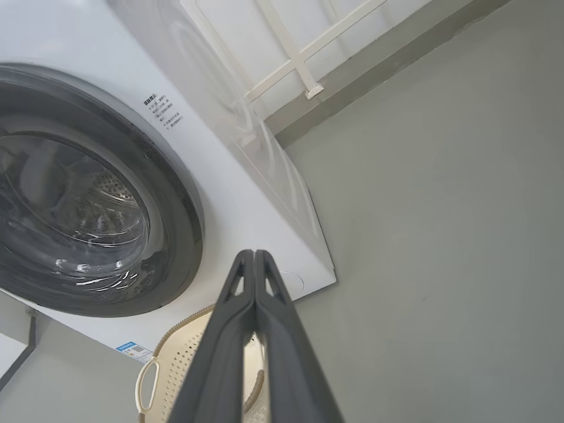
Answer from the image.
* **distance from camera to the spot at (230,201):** 44.9cm
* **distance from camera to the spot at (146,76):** 33.4cm
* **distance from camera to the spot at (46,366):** 104.1cm
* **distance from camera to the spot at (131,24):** 31.5cm
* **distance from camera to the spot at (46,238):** 48.0cm
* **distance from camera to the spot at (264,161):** 54.6cm
